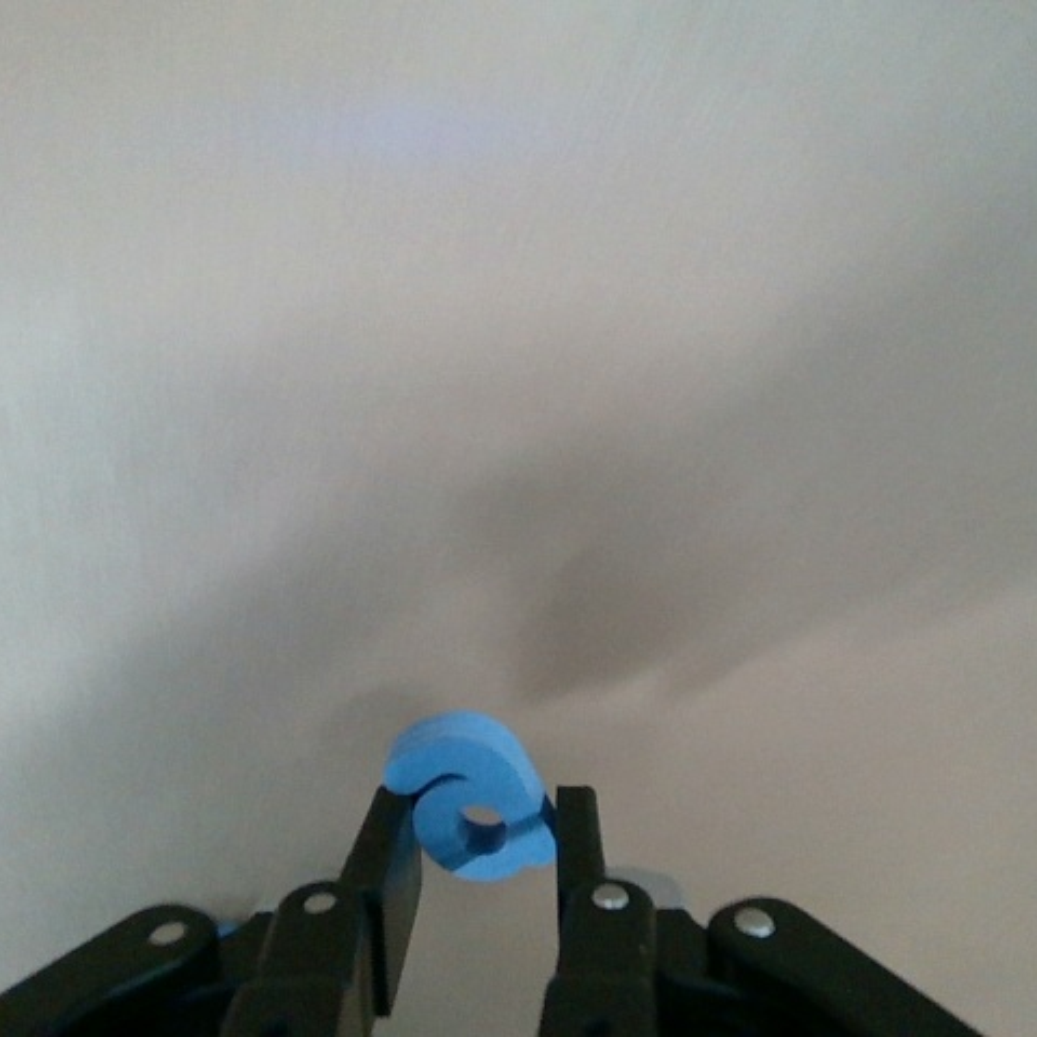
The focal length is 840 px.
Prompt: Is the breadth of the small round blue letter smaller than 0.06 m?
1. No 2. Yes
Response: 2

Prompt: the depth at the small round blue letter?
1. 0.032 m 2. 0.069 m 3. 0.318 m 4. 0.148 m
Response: 4

